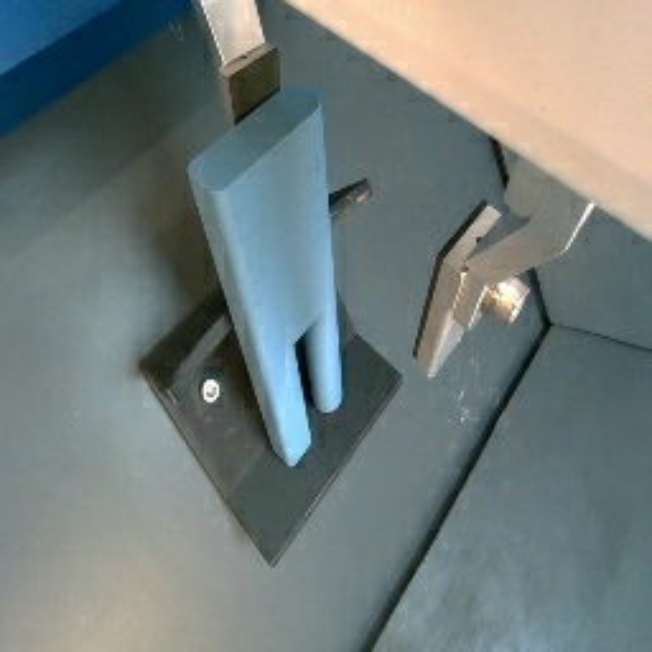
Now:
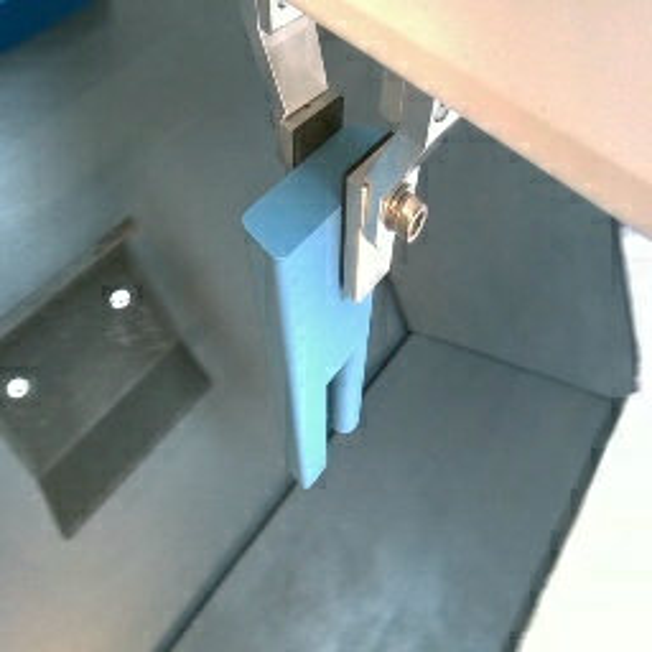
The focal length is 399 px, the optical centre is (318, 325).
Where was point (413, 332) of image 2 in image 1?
[554, 324]
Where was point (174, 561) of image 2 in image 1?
[346, 587]
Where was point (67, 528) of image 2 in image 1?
[274, 553]
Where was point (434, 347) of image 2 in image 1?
[578, 340]
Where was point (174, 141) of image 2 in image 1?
[345, 111]
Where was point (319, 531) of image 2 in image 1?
[492, 546]
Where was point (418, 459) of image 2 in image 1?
[586, 462]
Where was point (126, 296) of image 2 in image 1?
hidden
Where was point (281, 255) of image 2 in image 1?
moved
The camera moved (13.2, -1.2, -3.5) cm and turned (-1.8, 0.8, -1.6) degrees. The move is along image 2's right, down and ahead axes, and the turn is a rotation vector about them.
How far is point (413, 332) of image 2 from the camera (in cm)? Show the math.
In image 1: (554, 324)
Lens distortion: small
With the camera's turn undone = (554, 324) rotated by (1.8, -0.8, 1.6) degrees = (547, 318)
Parallax in x = 547 − 413 = 134 px
Pixels from centre = 547 − 318 = 229 px
Depth = (focal length × move right − pixels from centre × move ahead) ÷ parallax = (399 × 13.2 − 229 × (-3.5)) ÷ 134 = (5266.8 − (-801.5)) ÷ 134 = 6068.3 ÷ 134 = 45.3 cm
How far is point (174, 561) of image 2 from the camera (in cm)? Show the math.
In image 1: (346, 587)
Lens distortion: small, but non-square pixels can throw off triangulation
Depth by eye ≈ 32.6 cm
